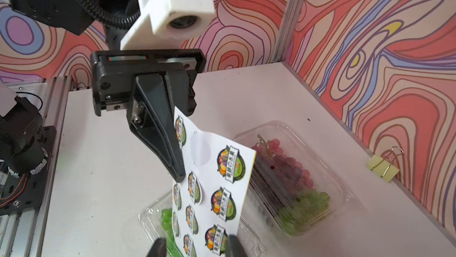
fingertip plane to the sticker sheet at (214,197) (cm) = 6
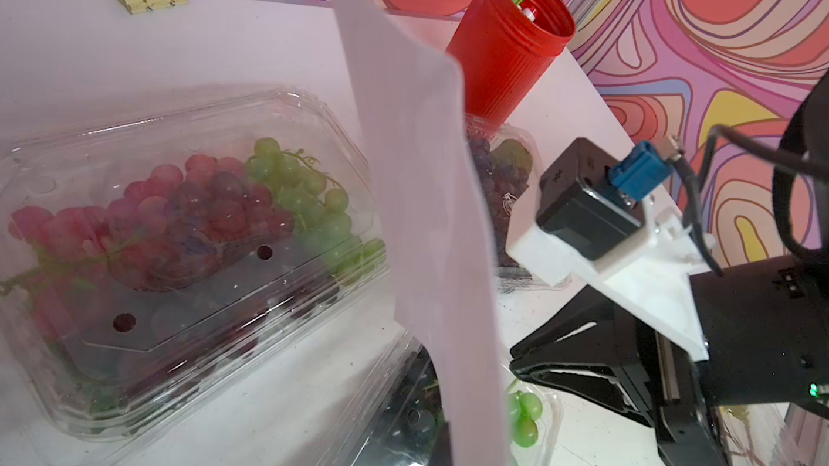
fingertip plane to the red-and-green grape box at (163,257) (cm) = 13
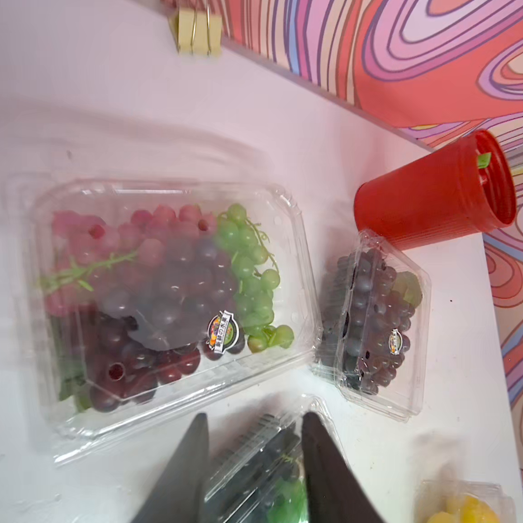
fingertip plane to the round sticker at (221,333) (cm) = 12
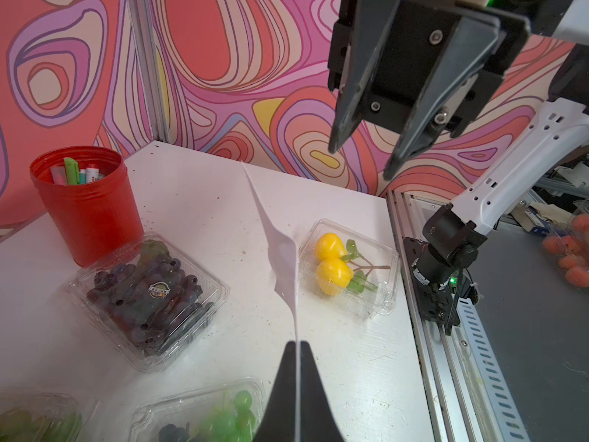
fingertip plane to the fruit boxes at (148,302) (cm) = 17
